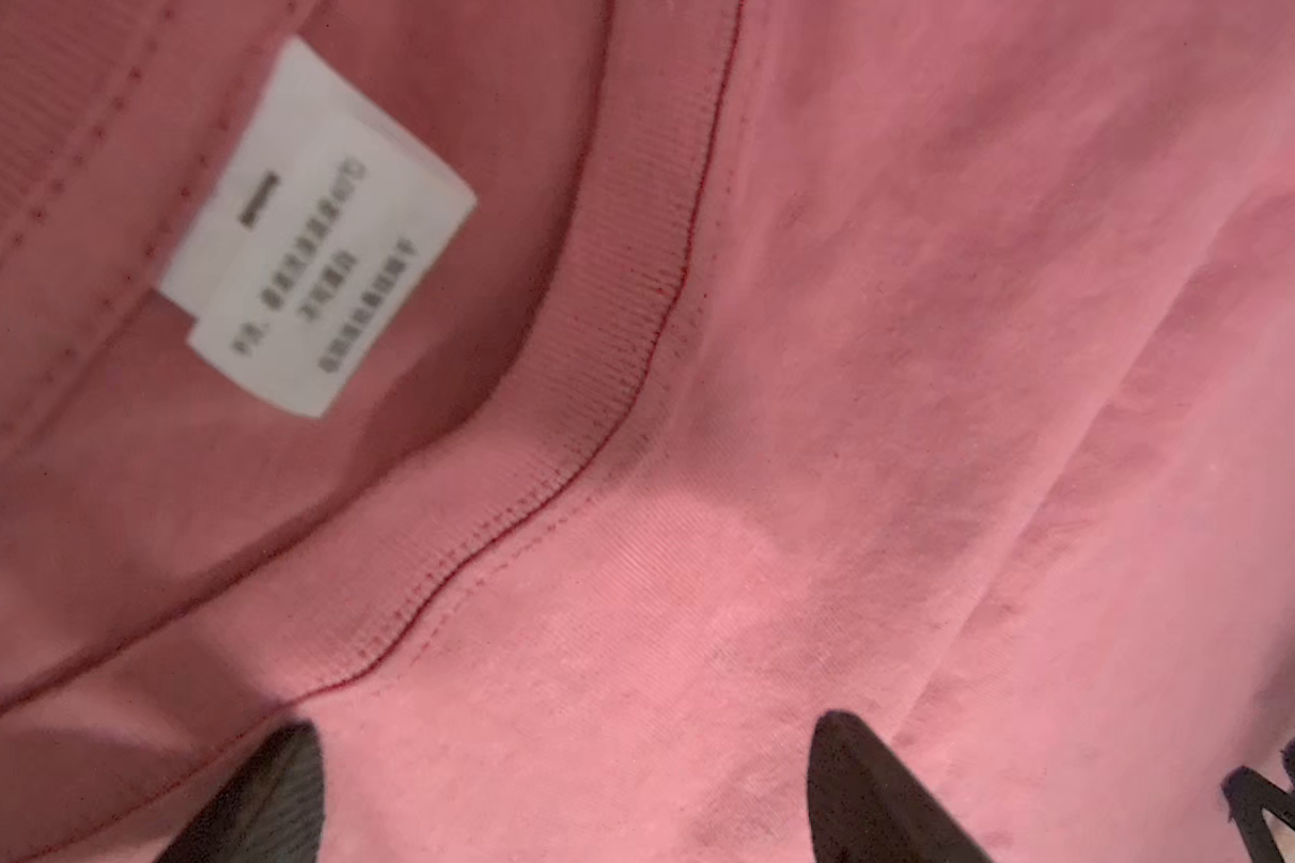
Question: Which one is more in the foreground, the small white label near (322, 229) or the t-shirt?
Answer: small white label

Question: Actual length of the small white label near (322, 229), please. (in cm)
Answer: 3.0

